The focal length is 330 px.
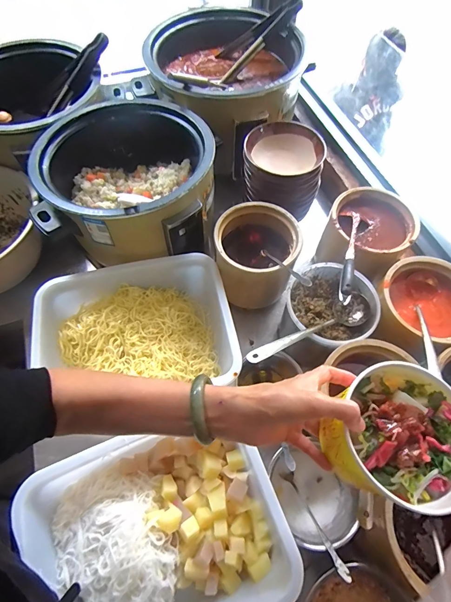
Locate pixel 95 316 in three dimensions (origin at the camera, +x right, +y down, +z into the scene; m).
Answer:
(-0.248, 0.030, 0.623)

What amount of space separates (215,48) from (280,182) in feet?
1.697

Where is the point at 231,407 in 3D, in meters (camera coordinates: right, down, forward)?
(0.006, 0.096, 0.295)

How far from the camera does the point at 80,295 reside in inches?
25.00

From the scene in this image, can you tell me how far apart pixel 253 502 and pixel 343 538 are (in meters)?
0.132

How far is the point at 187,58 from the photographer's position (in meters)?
0.870

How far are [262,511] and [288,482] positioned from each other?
0.250 ft

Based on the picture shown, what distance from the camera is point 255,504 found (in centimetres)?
50.1

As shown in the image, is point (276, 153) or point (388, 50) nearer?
point (276, 153)

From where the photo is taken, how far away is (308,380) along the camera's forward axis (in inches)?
13.01

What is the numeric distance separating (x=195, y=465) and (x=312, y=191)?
589 millimetres

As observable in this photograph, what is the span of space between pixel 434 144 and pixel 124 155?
2306 millimetres

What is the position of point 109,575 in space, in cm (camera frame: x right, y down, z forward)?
(-15.5, 36.6, 43.6)

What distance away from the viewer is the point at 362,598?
0.452 m

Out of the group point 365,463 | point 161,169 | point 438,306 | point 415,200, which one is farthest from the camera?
point 415,200

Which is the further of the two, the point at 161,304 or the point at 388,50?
the point at 388,50

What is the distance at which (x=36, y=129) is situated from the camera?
64.8 cm

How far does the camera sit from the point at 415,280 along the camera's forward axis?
0.604 meters

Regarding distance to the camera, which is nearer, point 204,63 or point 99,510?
point 99,510

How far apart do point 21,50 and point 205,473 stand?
3.300 feet

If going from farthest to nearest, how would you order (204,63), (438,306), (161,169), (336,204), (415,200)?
(415,200) > (204,63) > (161,169) > (336,204) > (438,306)

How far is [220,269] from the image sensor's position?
0.633 m

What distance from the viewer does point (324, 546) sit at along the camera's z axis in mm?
438
